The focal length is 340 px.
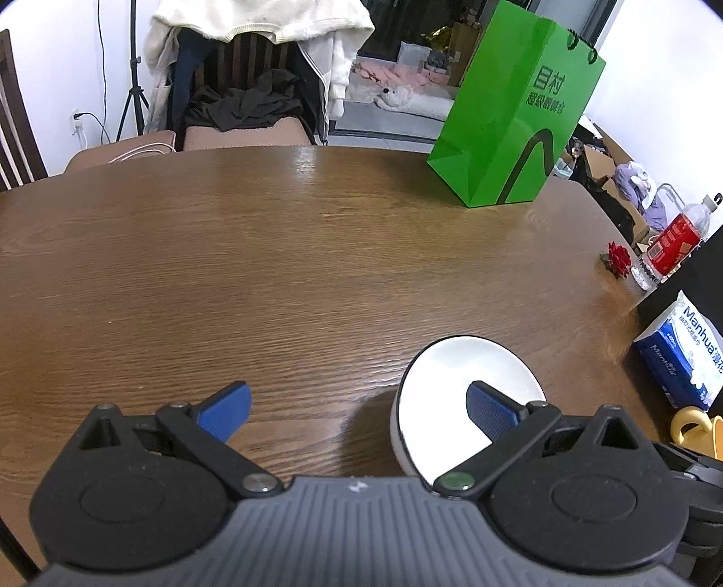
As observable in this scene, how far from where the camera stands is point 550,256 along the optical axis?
1.401ft

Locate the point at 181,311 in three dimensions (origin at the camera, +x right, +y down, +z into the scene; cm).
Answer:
(-14.9, 0.8, 25.3)

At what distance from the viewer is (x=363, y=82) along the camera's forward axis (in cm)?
256.1

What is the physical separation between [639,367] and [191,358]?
0.545 metres

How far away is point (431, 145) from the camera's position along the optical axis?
2229 mm

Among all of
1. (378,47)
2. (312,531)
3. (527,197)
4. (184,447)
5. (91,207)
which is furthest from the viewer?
(378,47)

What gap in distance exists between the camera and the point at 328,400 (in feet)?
0.801

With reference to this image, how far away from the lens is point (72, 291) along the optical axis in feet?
0.750

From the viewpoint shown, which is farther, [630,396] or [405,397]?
[630,396]

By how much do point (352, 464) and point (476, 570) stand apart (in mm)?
200

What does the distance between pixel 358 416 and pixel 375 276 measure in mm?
137

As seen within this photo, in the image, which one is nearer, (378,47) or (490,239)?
(490,239)

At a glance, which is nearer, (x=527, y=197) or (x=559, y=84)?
(x=559, y=84)

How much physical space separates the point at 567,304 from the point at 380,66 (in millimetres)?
3379

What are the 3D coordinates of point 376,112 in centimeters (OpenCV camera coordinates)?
(12.3, -149.0, 237.0)

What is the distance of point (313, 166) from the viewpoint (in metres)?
0.402

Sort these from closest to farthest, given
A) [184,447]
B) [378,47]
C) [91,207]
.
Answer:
[184,447]
[91,207]
[378,47]

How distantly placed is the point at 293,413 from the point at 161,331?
0.126 metres

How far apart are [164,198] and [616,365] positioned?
0.587 meters

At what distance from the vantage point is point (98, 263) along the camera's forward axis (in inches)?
9.95

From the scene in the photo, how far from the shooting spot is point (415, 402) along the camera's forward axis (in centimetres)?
19.9

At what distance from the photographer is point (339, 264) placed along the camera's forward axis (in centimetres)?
32.0

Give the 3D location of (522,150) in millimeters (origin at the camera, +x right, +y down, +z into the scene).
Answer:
(217, -202, 384)
